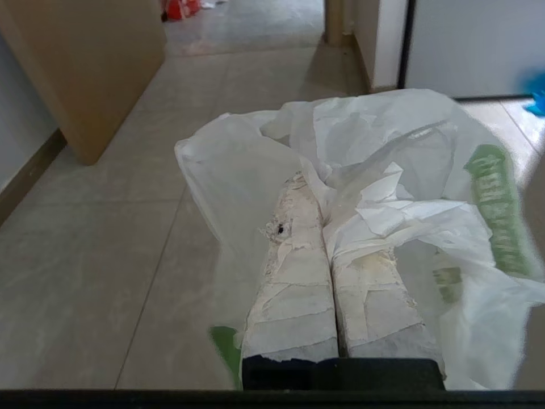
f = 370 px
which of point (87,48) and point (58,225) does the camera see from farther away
Point (87,48).
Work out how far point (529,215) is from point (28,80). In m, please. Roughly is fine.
1.6 m.
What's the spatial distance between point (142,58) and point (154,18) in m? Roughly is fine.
0.3 m.
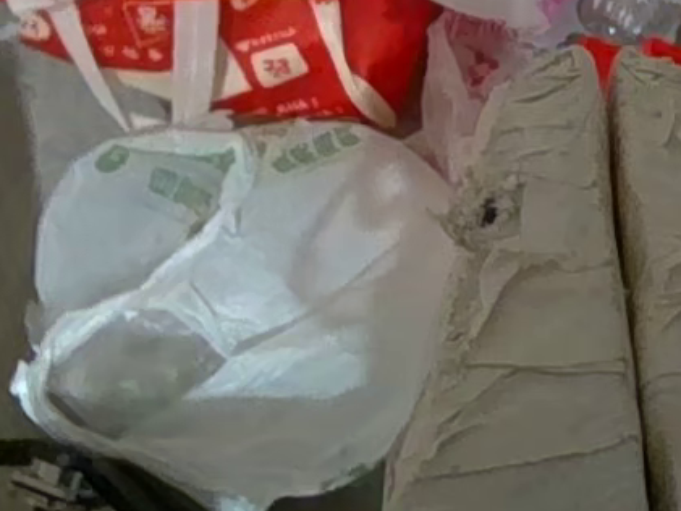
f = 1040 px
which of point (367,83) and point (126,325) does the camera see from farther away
Point (367,83).
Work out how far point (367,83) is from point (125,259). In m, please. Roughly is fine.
0.2 m.
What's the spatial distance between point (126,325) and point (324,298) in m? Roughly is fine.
0.1 m.
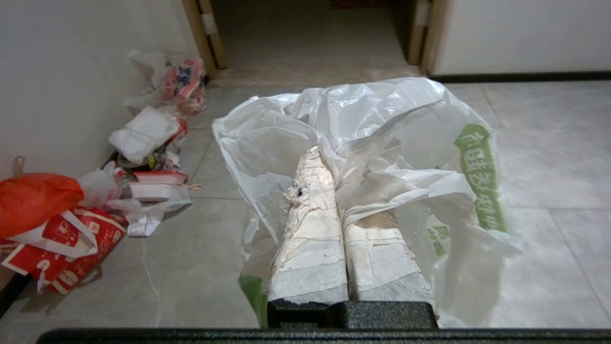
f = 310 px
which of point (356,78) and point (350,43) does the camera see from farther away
Point (350,43).
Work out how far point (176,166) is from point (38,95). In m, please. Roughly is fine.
0.5 m.
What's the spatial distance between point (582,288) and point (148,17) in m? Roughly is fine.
1.9 m.
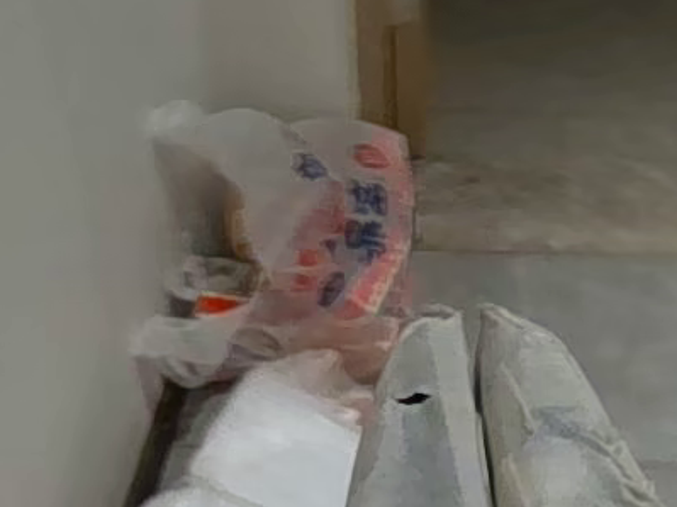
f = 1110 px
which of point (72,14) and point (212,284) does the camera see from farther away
Point (212,284).
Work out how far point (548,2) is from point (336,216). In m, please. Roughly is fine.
1.1 m.
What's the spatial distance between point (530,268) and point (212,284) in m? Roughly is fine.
0.4 m.
